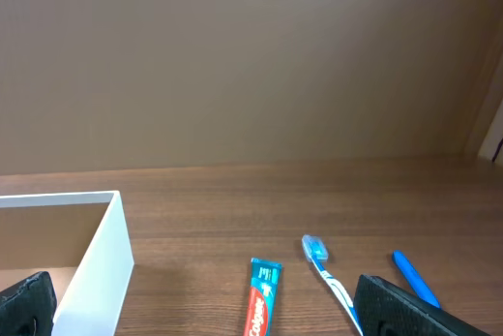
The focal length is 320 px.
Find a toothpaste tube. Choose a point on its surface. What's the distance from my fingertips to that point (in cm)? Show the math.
Where the fingertips would meet: pixel (212, 288), depth ≈ 9.5 cm
Toothpaste tube: pixel (266, 269), depth ≈ 34.8 cm
Ahead = object depth − fingertip depth = 34.8 − 9.5 = 25.3 cm
Right of the fingertips ≈ 6.0 cm
Down from the fingertips ≈ 7.2 cm
Distance = √(ahead² + right² + down²) = √(25.3² + 6.0² + 7.2²) = 27.0 cm
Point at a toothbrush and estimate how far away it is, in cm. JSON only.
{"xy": [315, 251], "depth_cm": 37.2}
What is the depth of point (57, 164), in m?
0.625
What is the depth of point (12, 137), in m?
0.597
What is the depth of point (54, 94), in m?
0.561
